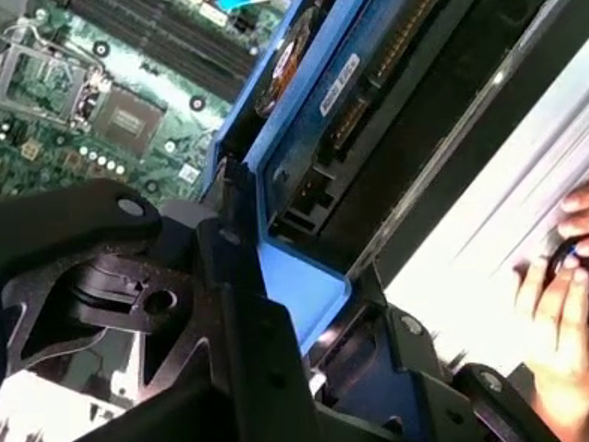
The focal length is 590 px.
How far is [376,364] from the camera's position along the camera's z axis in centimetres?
11.6

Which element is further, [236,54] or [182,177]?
[182,177]

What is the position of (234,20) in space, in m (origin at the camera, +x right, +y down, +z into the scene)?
(-0.041, -0.134, 0.405)

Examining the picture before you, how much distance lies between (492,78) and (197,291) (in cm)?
7.4

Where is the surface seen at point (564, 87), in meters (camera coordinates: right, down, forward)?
(0.205, -0.101, 0.472)

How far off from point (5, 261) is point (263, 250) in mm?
61

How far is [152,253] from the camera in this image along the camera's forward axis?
0.105 m

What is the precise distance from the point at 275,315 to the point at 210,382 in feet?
0.053

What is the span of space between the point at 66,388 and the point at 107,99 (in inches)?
8.06

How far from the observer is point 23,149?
0.424 meters

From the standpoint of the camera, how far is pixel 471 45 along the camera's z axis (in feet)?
0.402

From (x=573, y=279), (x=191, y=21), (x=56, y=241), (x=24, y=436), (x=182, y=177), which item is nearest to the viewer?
(x=56, y=241)

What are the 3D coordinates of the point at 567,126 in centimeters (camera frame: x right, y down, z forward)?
(21.5, -7.4, 48.6)

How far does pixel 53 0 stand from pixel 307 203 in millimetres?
327

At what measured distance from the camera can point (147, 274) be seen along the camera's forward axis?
0.102 m

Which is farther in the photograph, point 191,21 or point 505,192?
point 505,192

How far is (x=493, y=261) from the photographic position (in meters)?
0.535

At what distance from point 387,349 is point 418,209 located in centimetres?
19.9

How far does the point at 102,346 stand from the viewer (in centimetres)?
39.5

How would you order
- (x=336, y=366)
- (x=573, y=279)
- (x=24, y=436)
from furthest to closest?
(x=24, y=436) > (x=573, y=279) > (x=336, y=366)

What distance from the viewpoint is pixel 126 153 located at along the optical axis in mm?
444

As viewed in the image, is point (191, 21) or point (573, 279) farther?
point (573, 279)

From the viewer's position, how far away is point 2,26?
381mm
